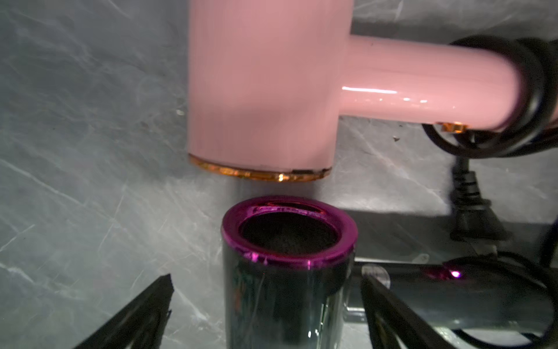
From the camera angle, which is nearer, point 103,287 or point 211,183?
point 211,183

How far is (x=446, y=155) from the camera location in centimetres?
13.3

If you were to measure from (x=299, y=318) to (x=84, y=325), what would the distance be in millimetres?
243

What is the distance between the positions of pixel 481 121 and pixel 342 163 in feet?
0.23

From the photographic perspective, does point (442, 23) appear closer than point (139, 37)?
Yes

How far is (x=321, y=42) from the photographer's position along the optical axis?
7.7cm

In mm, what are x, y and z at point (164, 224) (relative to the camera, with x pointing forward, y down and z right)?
(165, 39, -89)

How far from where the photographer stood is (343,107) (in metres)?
0.10

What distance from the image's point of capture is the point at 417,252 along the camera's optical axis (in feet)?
0.49

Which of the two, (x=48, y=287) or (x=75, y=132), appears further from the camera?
(x=48, y=287)

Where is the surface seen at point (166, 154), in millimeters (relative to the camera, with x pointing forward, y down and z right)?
(152, -15, -81)

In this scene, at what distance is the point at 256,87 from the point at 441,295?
0.14 m

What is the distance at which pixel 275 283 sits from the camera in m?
0.09

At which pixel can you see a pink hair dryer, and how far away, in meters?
(262, 90), 0.076 meters

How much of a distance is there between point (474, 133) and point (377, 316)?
0.367 ft

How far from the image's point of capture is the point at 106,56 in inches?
5.58

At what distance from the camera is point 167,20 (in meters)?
0.13

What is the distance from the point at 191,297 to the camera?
6.99 inches
